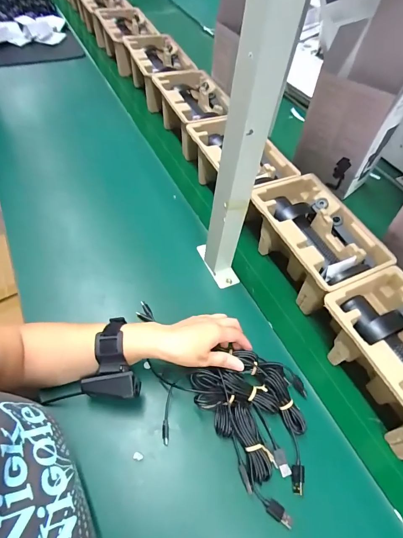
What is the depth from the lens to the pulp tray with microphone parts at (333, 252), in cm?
58.7
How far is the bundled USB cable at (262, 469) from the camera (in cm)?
40.6
